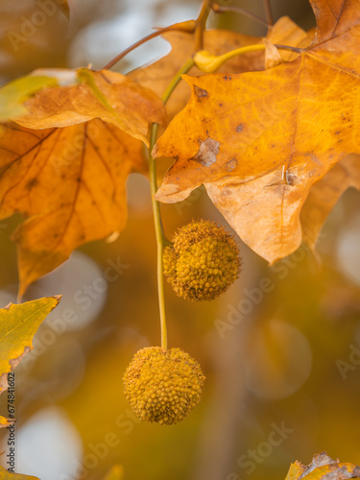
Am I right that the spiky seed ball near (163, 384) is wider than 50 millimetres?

no

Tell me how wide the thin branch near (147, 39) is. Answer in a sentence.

Measured across, the thin branch near (147, 39) comes to 2 millimetres.

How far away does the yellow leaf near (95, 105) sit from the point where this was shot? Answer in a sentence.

The camera is separated from the yellow leaf near (95, 105) by 300 millimetres.

